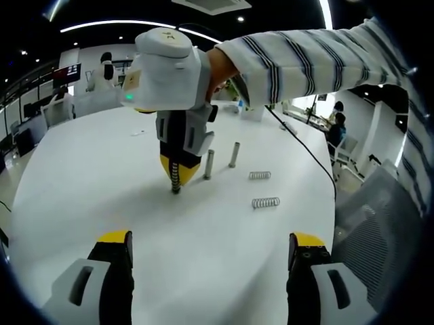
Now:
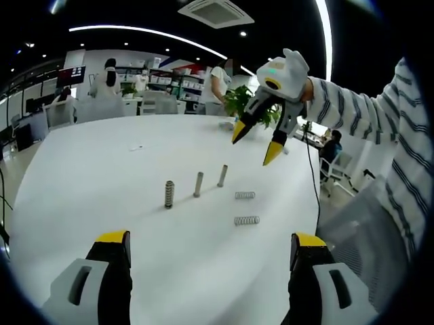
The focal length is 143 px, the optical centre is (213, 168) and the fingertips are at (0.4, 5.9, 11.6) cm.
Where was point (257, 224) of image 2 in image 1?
[277, 206]
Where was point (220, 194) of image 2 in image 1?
[232, 175]
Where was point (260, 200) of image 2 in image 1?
[276, 181]
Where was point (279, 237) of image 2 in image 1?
[300, 219]
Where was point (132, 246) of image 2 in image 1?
[135, 244]
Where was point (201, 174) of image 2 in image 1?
[211, 152]
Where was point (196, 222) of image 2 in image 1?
[208, 207]
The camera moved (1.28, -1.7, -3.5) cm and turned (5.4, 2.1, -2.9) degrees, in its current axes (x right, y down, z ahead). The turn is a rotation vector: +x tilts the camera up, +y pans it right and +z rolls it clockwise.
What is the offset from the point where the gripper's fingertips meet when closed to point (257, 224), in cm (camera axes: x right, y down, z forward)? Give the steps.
In image 1: (277, 206)
Lens distortion: too large to triangulate
Depth by eye ≈ 26.5 cm
Right of the camera ≈ 9.0 cm
Down from the camera ≈ 11.5 cm
From the fingertips = (right, down, depth) - fingertips = (9.0, 11.5, 26.5) - (0.4, 5.9, 11.6) = (8.6, 5.6, 14.9) cm
Would the fingertips close on that exact spot? no
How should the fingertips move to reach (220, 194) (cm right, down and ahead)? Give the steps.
In image 1: (232, 175)
Lens distortion: small
Without the rotation = (232, 175) rotated by (-5.4, -2.1, 2.9) degrees = (226, 189)
Parallax in x = 226 - 220 = 6 px, too small to triangulate
Depth by eye ≈ 33.2 cm
Right of the camera ≈ 1.6 cm
Down from the camera ≈ 6.3 cm
From the fingertips = (right, down, depth) - fingertips = (1.6, 6.3, 33.2) - (0.4, 5.9, 11.6) = (1.2, 0.4, 21.6) cm
Would the fingertips close on that exact spot? no
